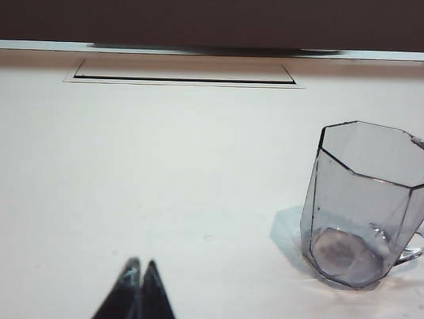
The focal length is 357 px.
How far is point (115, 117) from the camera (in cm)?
48.6
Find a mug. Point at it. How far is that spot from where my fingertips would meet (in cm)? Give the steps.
Where the fingertips would meet: pixel (142, 274), depth ~ 9.5 cm
Mug: pixel (365, 204), depth ~ 22.0 cm
Ahead = object depth - fingertip depth = 22.0 - 9.5 = 12.5 cm
Right of the fingertips ~ 12.3 cm
Down from the fingertips ~ 0.8 cm
Straight-line distance = sqrt(ahead**2 + right**2 + down**2) = sqrt(12.5**2 + 12.3**2 + 0.8**2) = 17.6 cm
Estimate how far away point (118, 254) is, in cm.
28.6
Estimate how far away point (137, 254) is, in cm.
28.7
